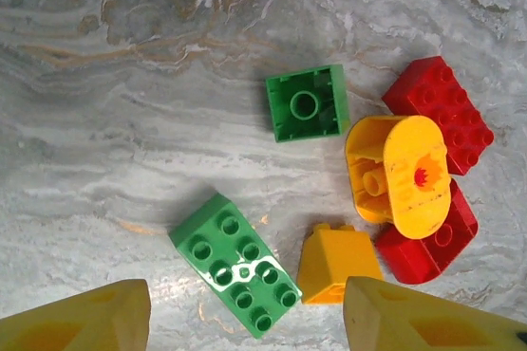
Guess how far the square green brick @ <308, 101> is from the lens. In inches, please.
6.8 inches

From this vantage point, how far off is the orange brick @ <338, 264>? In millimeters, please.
181 millimeters

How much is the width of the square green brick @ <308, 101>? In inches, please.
1.4 inches

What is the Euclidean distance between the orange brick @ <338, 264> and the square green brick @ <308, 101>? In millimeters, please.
80 millimeters

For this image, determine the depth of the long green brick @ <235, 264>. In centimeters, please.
16.7 centimeters

